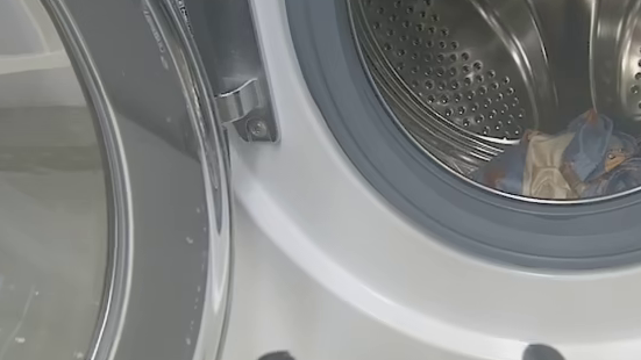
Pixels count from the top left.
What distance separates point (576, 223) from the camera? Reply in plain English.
The depth at point (576, 223) is 0.354 m.
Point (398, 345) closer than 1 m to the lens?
Yep.
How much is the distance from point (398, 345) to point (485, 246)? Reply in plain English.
A string stretched from point (398, 345) to point (485, 246) would measure 0.101 m.
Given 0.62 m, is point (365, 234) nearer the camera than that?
Yep.
